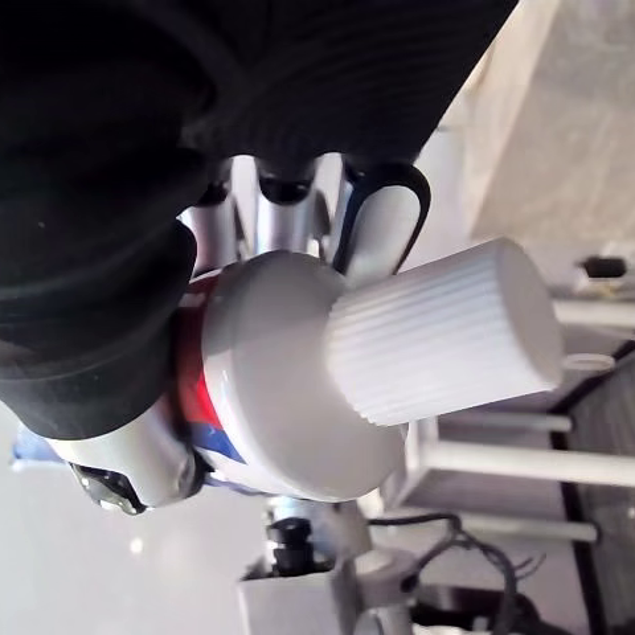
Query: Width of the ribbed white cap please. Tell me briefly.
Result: A gripper closing on the ribbed white cap needs an opening of about 2.8 cm.
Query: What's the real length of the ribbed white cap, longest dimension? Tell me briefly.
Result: At full length, the ribbed white cap measures close to 4.2 cm.
